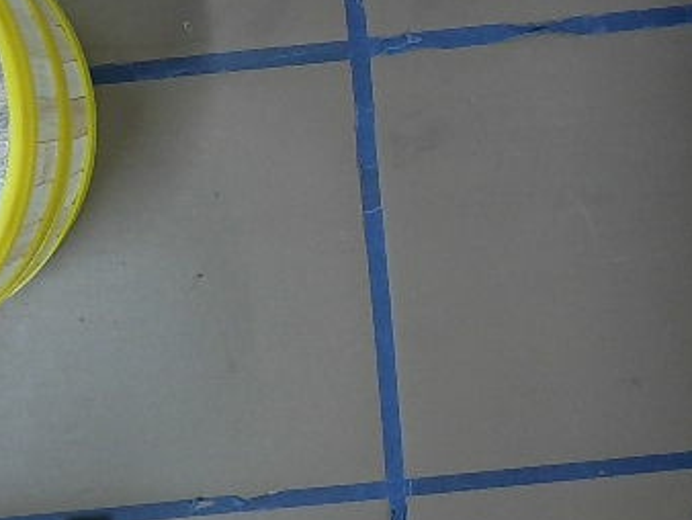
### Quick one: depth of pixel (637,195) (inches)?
Its depth is about 19.4in.

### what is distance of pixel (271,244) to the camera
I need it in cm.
Depth: 49.6cm.

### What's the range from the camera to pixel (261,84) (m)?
0.477m.

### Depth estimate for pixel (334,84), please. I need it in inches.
It's roughly 18.8in from the lens.

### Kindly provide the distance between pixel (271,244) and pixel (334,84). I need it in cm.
roughly 8.9cm

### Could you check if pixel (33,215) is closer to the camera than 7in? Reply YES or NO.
NO

